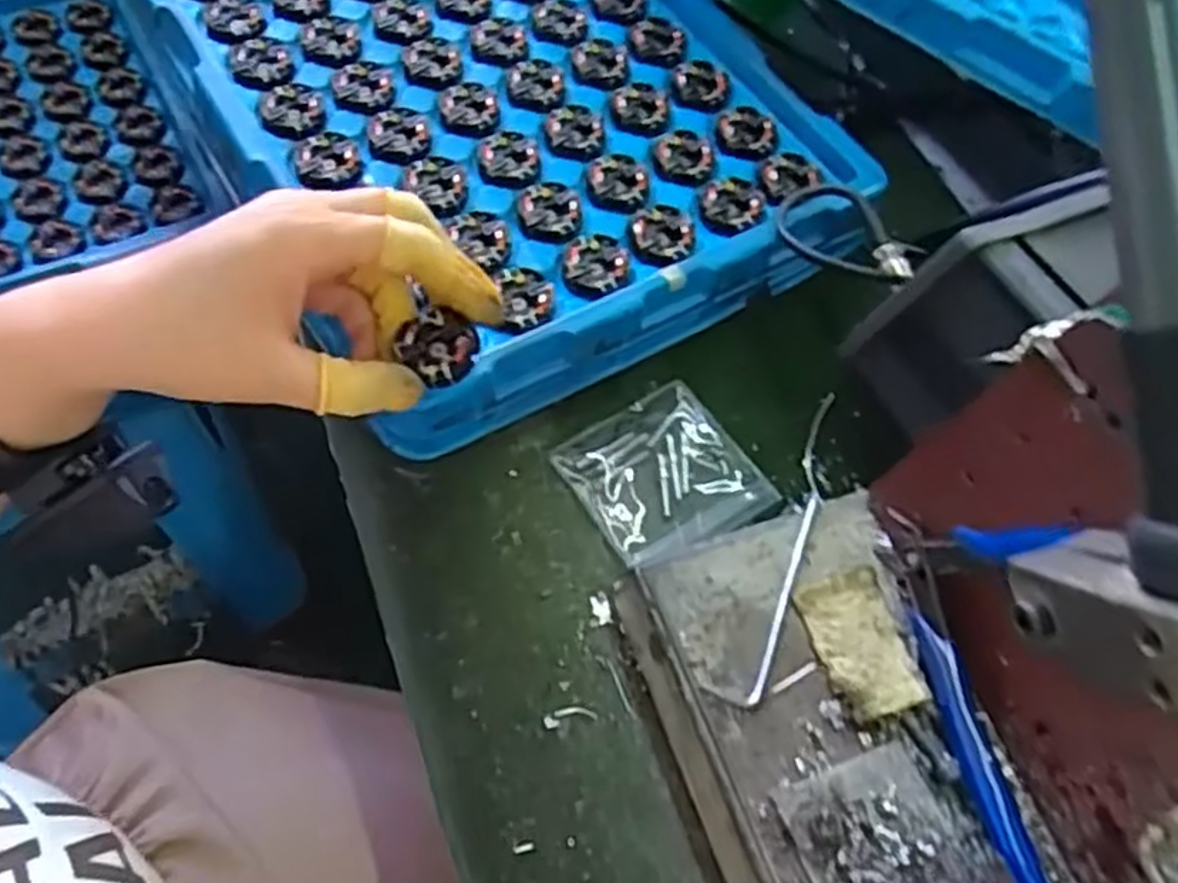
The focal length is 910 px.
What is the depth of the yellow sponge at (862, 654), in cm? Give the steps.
Endpoints: (831, 574), (892, 716)
Real size ≈ 5.4 cm
Size in the image = √((892 - 831)² + (716 - 574)²) = 155 px
Distance from the camera = focal length · real size / size in the image = 910 · 5.4 / 155 = 31.7 cm
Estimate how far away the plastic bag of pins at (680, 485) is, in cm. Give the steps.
Endpoints: (593, 521), (735, 441)
Real size ≈ 7.3 cm
Size in the image = √((735 - 593)² + (521 - 441)²) = 163 px
Distance from the camera = focal length · real size / size in the image = 910 · 7.3 / 163 = 40.8 cm
